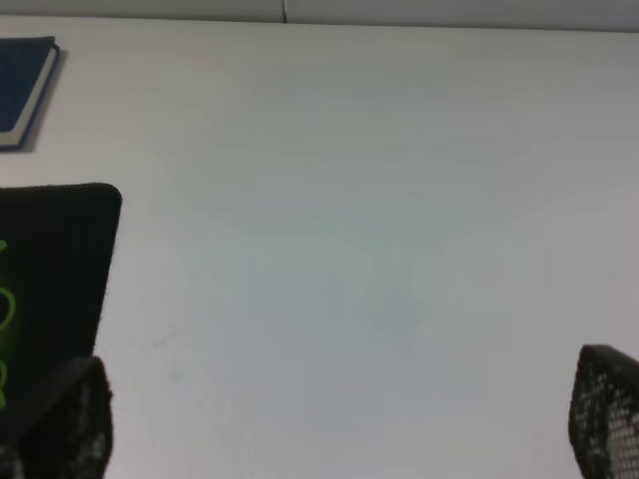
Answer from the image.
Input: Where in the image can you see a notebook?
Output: (23, 91)
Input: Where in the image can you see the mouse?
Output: not in this picture
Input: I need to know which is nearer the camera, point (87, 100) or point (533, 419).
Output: point (533, 419)
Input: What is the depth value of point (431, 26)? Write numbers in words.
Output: sixty-seven centimetres
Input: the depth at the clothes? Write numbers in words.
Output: not in the image
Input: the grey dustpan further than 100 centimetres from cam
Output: grey dustpan not found
